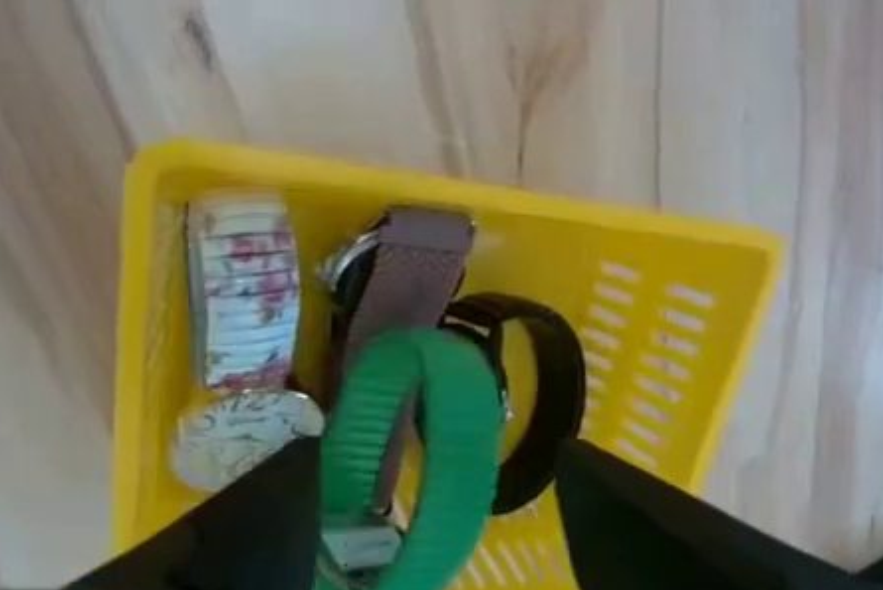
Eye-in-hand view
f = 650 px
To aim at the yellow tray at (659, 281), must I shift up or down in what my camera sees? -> Up.
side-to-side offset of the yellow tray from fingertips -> 69 mm right.
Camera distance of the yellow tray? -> Approx. 184 mm.
